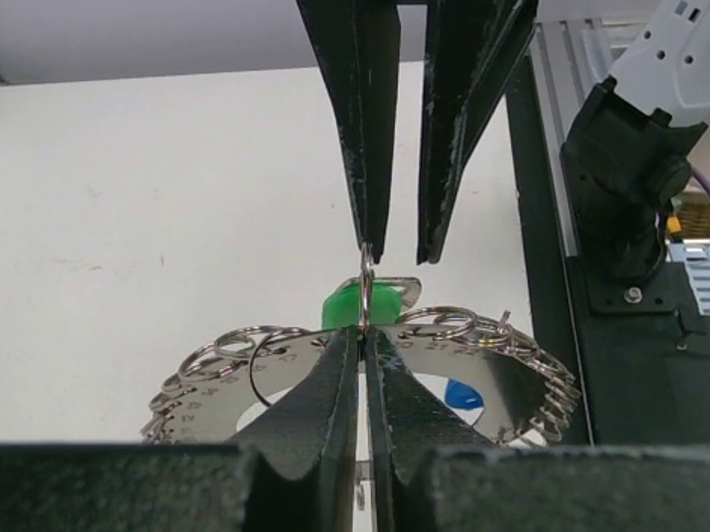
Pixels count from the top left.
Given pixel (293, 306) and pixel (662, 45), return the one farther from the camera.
pixel (293, 306)
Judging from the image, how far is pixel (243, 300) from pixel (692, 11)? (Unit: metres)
roughly 0.411 m
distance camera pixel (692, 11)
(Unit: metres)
roughly 0.369 m
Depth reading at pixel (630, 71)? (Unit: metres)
roughly 0.412 m
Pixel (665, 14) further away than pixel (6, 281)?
no
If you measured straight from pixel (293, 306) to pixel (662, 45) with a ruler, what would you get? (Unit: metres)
roughly 0.351 m
